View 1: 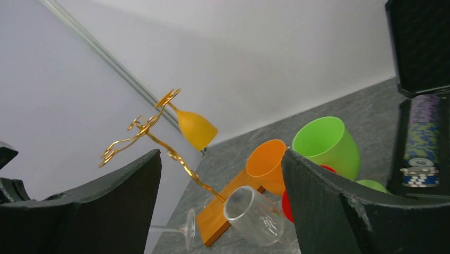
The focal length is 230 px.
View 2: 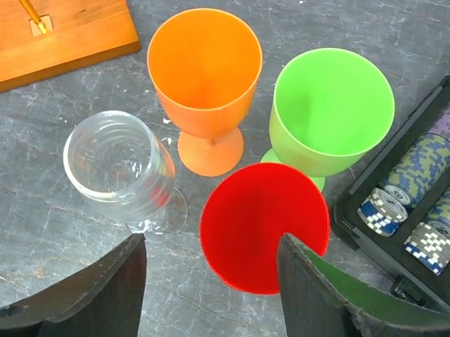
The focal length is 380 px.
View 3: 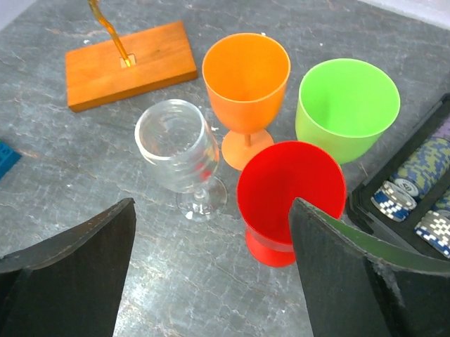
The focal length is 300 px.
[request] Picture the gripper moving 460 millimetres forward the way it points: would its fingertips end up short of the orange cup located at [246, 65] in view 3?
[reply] No.
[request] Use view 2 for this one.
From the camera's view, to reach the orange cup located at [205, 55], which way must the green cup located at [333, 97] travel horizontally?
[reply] Left.
